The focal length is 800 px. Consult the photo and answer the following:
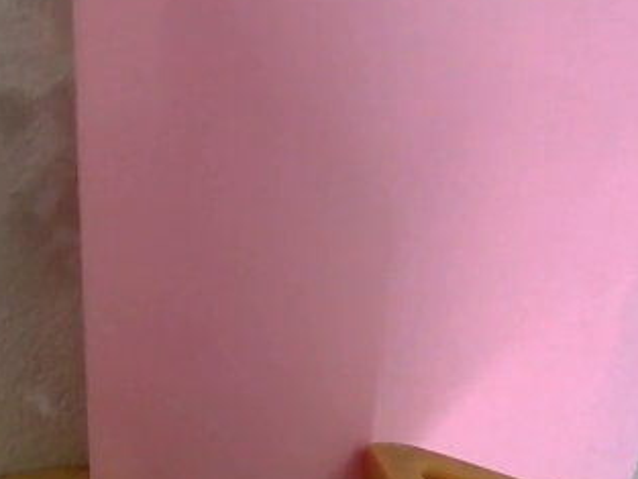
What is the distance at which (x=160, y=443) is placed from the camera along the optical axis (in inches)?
3.25

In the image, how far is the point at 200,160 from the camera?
0.243 feet

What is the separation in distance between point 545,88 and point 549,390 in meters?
0.048

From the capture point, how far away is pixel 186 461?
8.3cm

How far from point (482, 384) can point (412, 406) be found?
1.2 cm

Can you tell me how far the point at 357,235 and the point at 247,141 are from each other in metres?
0.018

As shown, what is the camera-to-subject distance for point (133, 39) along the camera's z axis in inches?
2.63

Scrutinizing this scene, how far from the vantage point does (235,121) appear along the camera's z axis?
0.243 feet

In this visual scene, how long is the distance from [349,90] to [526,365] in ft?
0.177

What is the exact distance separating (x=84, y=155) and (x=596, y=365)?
86mm

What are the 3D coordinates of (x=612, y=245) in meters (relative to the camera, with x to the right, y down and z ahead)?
(0.039, 0.001, 0.114)

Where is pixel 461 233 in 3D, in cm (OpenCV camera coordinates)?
(1.6, -0.1, 9.7)

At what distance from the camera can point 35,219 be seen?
2.82 inches

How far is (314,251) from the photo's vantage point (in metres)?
0.084

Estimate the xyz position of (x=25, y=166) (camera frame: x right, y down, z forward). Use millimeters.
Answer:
(-26, -7, 69)

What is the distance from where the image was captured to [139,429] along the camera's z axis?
0.270 feet

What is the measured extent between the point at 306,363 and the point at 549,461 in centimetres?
5.9

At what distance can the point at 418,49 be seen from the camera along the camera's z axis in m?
0.083

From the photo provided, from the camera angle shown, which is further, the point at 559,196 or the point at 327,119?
the point at 559,196

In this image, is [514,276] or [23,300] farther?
[514,276]

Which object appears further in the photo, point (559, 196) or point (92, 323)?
point (559, 196)
